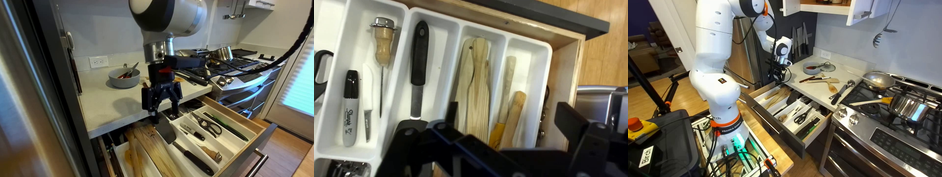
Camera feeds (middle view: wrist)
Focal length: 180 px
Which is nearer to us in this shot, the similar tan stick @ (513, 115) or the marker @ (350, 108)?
The marker.
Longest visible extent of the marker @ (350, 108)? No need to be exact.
About 0.14m.
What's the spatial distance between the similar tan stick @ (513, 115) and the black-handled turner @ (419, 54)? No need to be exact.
About 0.23m.
